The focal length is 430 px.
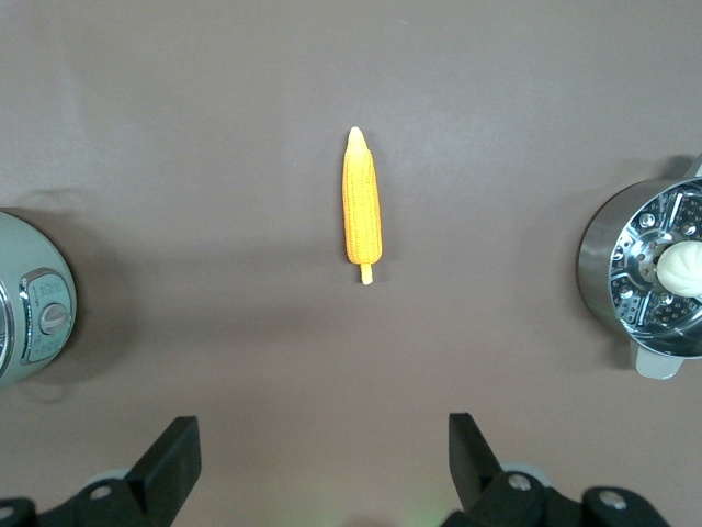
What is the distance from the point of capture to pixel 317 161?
584mm

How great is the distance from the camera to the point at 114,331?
0.630 m

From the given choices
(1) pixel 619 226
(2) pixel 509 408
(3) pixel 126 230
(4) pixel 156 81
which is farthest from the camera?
(2) pixel 509 408

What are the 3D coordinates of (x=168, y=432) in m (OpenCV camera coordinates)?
(-0.061, 0.055, 0.139)

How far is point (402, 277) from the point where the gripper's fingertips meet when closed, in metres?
0.457

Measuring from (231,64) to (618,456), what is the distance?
815 millimetres

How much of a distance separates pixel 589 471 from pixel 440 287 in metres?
0.389

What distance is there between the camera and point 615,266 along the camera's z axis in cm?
60.2

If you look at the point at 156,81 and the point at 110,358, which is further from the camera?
the point at 110,358

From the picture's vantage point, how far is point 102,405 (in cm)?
65.0

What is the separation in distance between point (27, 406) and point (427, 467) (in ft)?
2.064

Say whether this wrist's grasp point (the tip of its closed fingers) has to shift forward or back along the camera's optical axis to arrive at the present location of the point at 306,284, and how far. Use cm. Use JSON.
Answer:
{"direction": "forward", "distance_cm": 45.1}

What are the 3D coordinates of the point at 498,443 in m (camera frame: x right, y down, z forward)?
(0.226, 0.277, 0.658)

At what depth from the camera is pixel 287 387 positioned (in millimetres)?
643

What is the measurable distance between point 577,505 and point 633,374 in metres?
0.656

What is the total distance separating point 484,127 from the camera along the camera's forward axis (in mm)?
573

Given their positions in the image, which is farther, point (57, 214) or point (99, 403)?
point (99, 403)

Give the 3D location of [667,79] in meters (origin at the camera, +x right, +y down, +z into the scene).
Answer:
(0.417, -0.247, 0.559)

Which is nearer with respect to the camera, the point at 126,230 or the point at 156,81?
the point at 156,81

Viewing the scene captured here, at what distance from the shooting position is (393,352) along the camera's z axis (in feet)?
2.073

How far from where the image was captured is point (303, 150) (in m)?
0.581

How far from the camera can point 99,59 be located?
0.562m

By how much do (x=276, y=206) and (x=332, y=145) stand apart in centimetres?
11.5

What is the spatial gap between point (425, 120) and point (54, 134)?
20.09 inches

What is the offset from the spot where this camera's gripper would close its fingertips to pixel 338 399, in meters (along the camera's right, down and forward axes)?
(-0.013, 0.144, 0.482)

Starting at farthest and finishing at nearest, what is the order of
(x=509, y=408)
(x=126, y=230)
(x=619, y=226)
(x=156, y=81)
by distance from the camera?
(x=509, y=408) > (x=126, y=230) > (x=156, y=81) > (x=619, y=226)

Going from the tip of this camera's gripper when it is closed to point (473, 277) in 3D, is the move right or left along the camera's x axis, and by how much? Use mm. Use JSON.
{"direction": "right", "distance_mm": 183}
